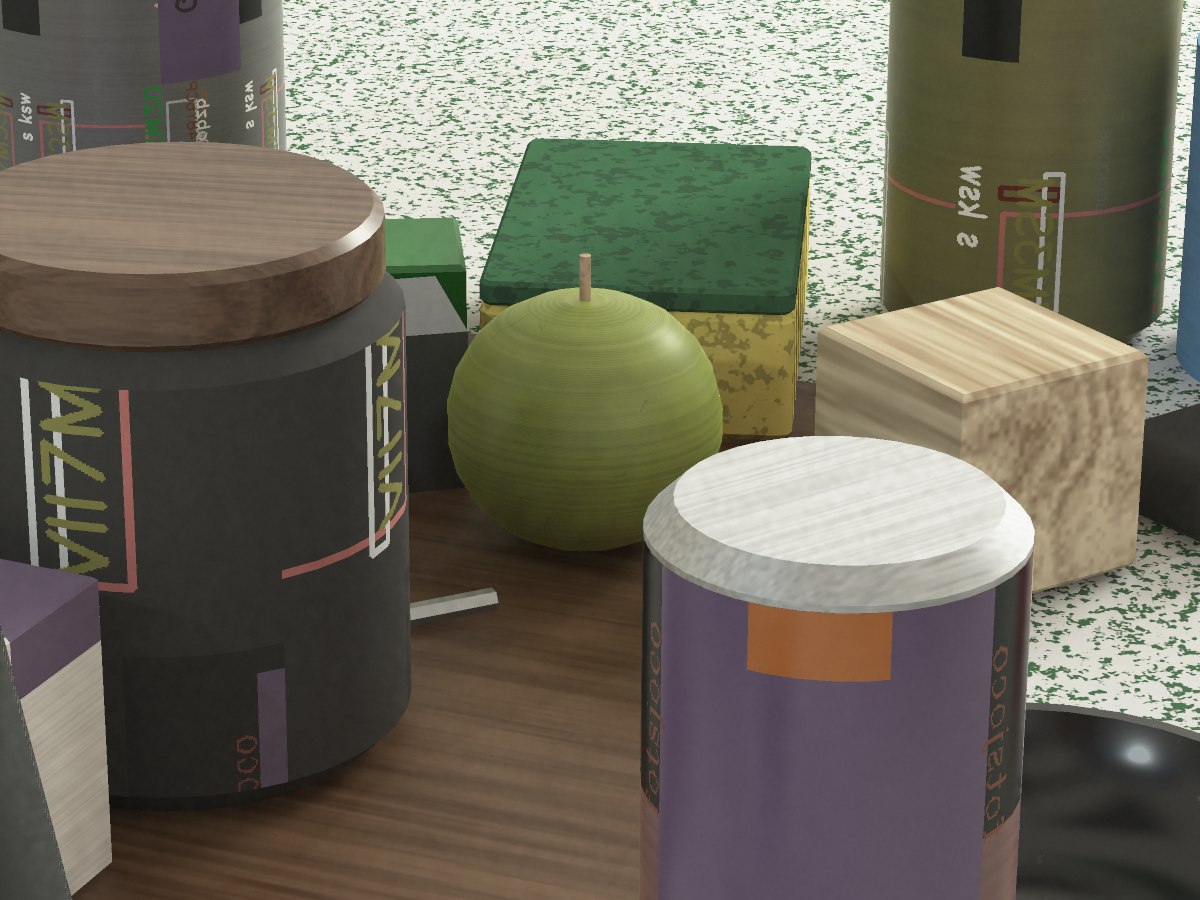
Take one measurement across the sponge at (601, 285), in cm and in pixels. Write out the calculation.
Real span ≈ 8.0 cm
Edge pixels: (480, 281), (805, 293)
Apparent span = √((805 - 480)² + (293 - 281)²) = 325 px
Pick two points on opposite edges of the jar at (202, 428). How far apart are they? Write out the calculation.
Real span ≈ 13.1 cm
Edge pixels: (198, 142), (208, 808)
Apparent span = √((208 - 198)² + (808 - 142)²) = 666 px
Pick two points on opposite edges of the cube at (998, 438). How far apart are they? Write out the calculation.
Real span ≈ 7.1 cm
Edge pixels: (815, 427), (1142, 448)
Apparent span = √((1142 - 815)² + (448 - 427)²) = 328 px
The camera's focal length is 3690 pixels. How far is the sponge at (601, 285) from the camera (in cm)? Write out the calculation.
Depth = focal length × real span / apparent span = 3690 × 8.0 / 325 = 90.8 cm
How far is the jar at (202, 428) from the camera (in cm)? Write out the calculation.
Depth = focal length × real span / apparent span = 3690 × 13.1 / 666 = 72.6 cm
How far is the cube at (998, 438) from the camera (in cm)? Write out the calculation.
Depth = focal length × real span / apparent span = 3690 × 7.1 / 328 = 79.9 cm
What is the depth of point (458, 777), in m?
0.710
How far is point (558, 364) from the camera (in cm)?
78.1
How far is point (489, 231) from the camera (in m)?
1.017
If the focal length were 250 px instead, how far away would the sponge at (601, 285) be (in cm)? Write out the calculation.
Depth = focal length × real span / apparent span = 250 × 8.0 / 325 = 6.2 cm
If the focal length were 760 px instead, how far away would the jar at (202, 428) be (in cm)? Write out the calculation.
Depth = focal length × real span / apparent span = 760 × 13.1 / 666 = 14.9 cm
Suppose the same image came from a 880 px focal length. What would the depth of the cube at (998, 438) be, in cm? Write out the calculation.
Depth = focal length × real span / apparent span = 880 × 7.1 / 328 = 19.0 cm
